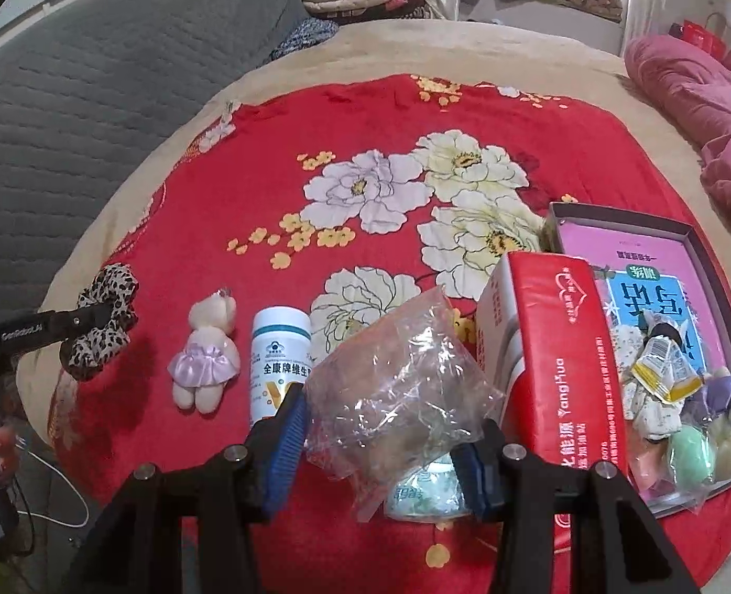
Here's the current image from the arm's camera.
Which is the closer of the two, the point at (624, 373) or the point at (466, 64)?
point at (624, 373)
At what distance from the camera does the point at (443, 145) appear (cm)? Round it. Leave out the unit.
40
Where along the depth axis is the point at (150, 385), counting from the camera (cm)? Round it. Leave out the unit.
26
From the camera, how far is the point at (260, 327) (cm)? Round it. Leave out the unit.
24
